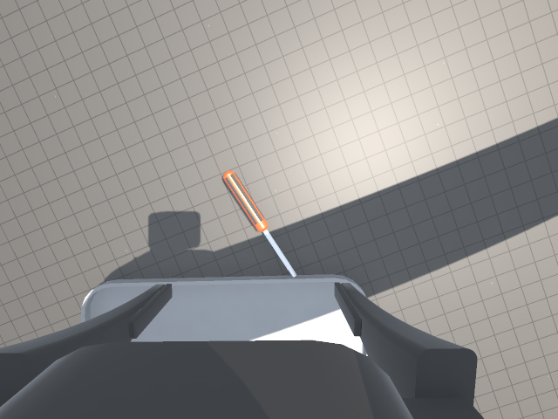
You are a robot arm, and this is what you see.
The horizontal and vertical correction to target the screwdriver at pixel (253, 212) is 1.2 cm to the left and 1.4 cm up.
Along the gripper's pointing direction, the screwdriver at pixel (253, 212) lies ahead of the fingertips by 15.2 cm.
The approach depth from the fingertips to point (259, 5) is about 16.6 cm.
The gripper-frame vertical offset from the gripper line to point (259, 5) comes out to 21.1 cm up.
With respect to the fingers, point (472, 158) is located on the right.
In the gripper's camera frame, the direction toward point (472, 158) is up.
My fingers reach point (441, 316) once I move 18.3 cm to the right, 9.6 cm down and 15.5 cm forward.
